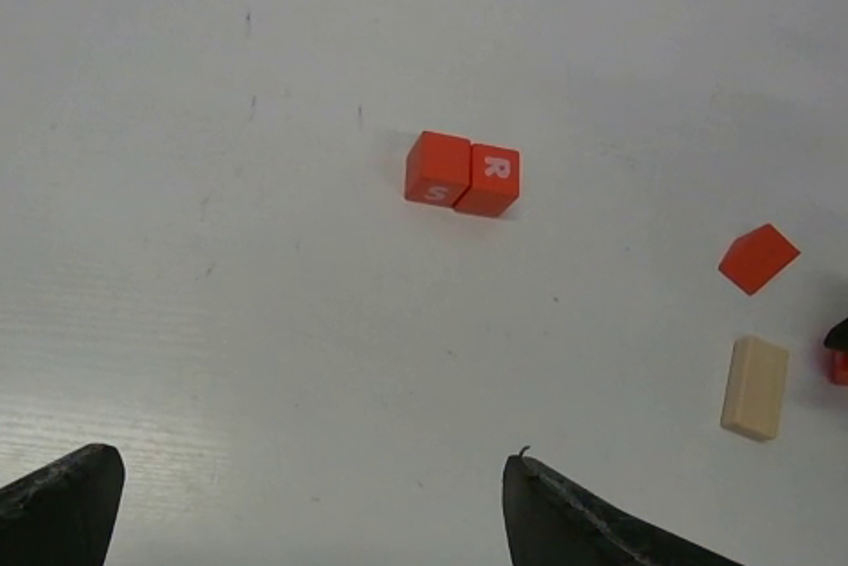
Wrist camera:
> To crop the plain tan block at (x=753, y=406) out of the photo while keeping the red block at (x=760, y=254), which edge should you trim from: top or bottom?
Bottom.
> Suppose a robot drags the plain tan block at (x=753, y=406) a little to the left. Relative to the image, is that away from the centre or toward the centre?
Toward the centre.
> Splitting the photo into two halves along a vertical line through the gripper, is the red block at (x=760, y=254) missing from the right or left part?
Left.
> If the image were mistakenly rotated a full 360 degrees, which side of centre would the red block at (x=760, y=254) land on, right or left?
Right.
